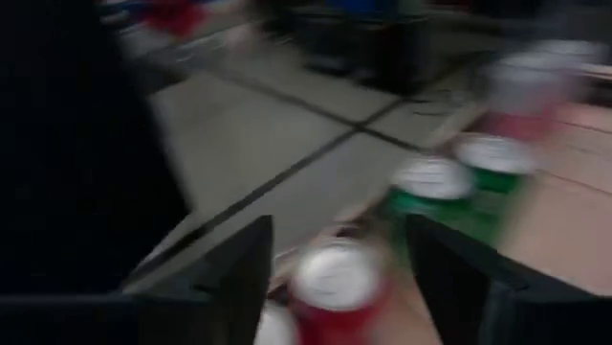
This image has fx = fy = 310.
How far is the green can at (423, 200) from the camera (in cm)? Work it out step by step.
Actual span ~ 7.8 cm
Edges: (392, 224), (467, 169)
Span in pixels = sqrt((467 - 392)**2 + (224 - 169)**2) = 93 px
Depth = focal length * actual span / span in pixels = 310 * 7.8 / 93 = 26.0 cm
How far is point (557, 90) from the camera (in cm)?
42.9
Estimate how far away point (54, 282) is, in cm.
119.6
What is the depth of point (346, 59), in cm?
278.6
